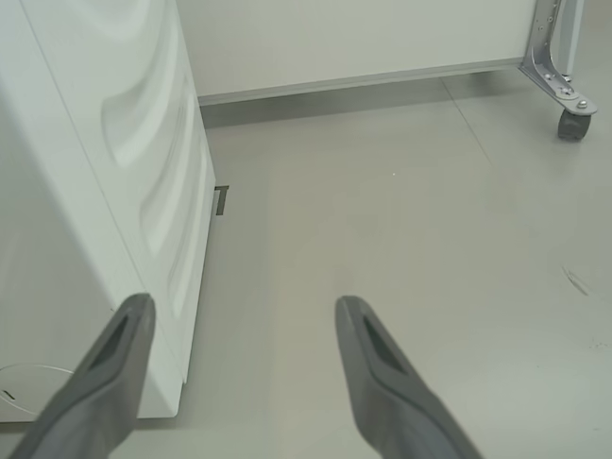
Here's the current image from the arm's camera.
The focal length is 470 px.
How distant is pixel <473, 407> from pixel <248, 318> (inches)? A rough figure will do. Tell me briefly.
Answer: Pixel <473, 407> lies at a distance from pixel <248, 318> of about 11 in.
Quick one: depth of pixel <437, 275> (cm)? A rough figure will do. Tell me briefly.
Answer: The camera sees pixel <437, 275> at a depth of 64 cm.
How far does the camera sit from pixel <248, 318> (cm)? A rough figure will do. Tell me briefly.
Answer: Pixel <248, 318> lies at roughly 59 cm from the camera.
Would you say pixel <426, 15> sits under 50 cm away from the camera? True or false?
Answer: False
